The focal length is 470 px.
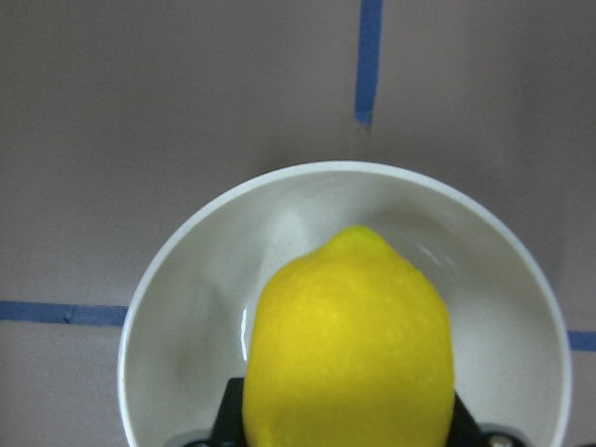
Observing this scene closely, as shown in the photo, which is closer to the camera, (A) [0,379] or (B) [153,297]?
(B) [153,297]

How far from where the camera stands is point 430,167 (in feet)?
0.710

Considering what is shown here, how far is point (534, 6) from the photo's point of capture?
0.209m

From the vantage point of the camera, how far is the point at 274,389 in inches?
4.87

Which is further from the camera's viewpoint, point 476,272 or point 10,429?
point 10,429

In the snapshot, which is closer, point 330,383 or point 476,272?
point 330,383

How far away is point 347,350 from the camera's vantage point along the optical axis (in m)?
0.123

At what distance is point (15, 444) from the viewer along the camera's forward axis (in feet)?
0.774

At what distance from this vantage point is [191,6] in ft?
0.700

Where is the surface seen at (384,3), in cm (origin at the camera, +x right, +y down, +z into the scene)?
(3.9, -9.8, 21.1)

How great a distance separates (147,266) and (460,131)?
15.9 cm

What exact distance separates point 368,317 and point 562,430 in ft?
0.324

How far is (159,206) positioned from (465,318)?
5.90 inches

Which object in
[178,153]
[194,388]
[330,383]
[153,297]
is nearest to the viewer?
[330,383]

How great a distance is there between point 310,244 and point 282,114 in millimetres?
61

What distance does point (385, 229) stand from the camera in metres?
0.213

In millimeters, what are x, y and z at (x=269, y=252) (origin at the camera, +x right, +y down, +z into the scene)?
(-13, 13, 211)

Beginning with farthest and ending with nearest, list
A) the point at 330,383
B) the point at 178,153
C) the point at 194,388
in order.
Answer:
the point at 178,153, the point at 194,388, the point at 330,383

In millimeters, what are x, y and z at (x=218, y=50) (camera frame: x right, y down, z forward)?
(-36, -78, 215)

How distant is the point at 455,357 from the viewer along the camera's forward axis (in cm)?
21.6

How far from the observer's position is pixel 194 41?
215 mm

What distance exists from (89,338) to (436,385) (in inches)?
6.83

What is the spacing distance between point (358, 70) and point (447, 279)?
0.103 meters
